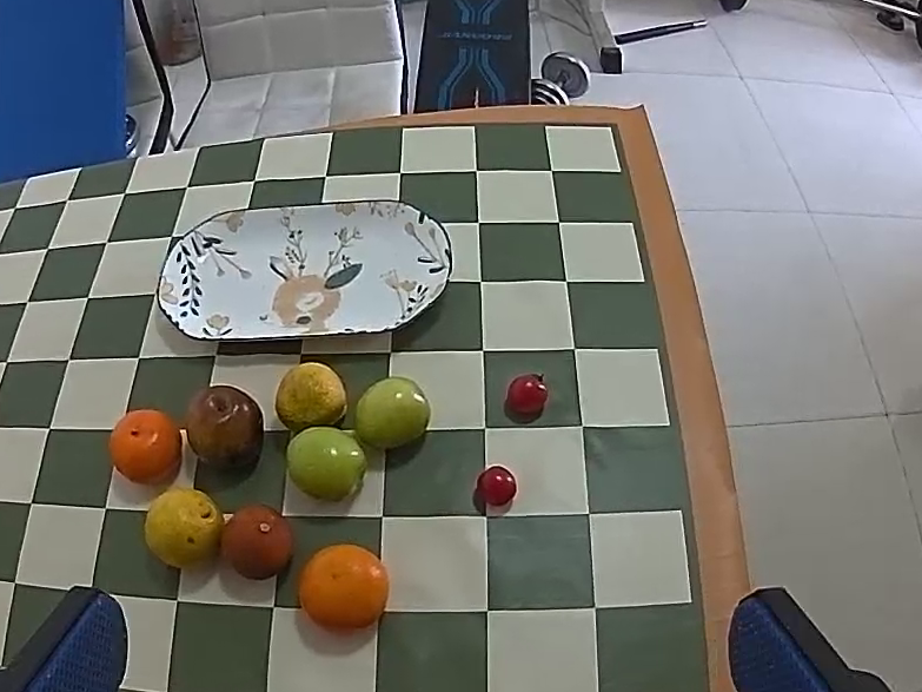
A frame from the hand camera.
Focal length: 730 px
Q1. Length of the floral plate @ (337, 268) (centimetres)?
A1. 27.8 centimetres

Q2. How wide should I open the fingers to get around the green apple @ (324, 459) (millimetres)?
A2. 59 millimetres

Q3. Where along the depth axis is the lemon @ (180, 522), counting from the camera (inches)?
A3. 19.8 inches

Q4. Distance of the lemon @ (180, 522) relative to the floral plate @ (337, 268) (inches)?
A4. 11.3 inches

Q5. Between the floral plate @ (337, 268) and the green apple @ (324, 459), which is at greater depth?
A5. The floral plate

